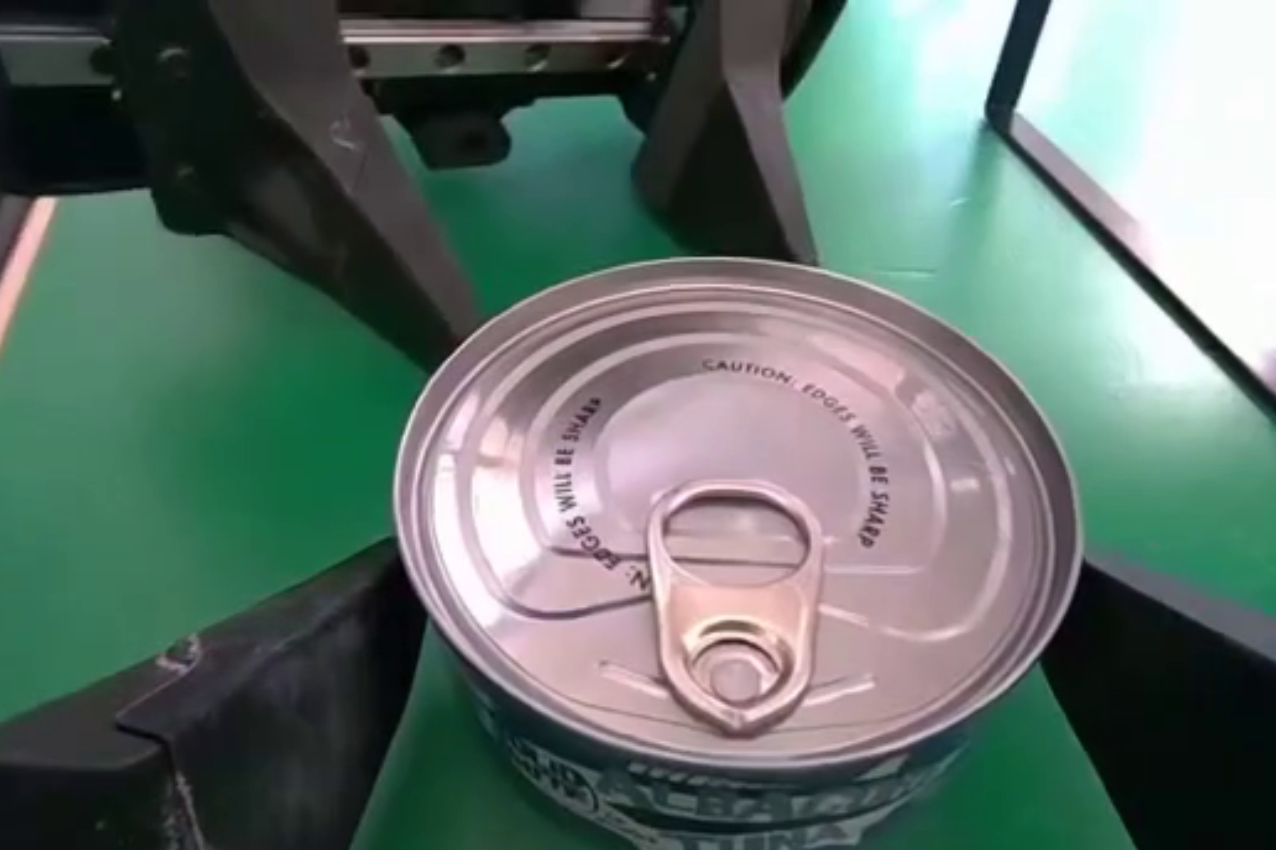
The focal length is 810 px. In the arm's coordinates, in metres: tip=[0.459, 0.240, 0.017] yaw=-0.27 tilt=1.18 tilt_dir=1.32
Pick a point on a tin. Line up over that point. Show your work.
Tin: at (730, 557)
Spot straight below the gripper: (748, 583)
Offset right in the image ~ -0.002 m
Offset up in the image ~ -0.007 m (measured in the arm's xy plane; from this camera angle, the point appears above the landing spot)
Image right, in the arm's axes = (cos(yaw), sin(yaw)) = (cos(-0.27), sin(-0.27)) = (0.964, -0.267)
Image up, in the arm's axes = (-sin(yaw), cos(yaw)) = (0.267, 0.964)
Move = offset right * image right + offset up * image up = -0.002 * (0.964, -0.267) + (-0.007) * (0.267, 0.964) = (-0.004, -0.006) m
Goal = tip + move = (0.459, 0.240) + (-0.004, -0.006) = (0.455, 0.234) m
Distance to move = sqrt((-0.004)**2 + (-0.006)**2) = 0.007 m
Already lined up (within 0.02 m)? 0.007 < 0.02, so yes
